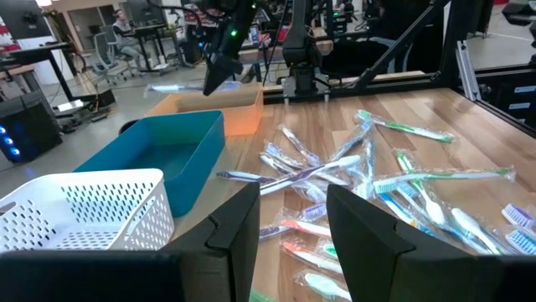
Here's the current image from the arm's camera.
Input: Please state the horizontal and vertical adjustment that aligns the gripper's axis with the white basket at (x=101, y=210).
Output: left 24.3 centimeters and down 14.5 centimeters
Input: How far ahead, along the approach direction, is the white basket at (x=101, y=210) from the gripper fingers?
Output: about 22.5 centimeters
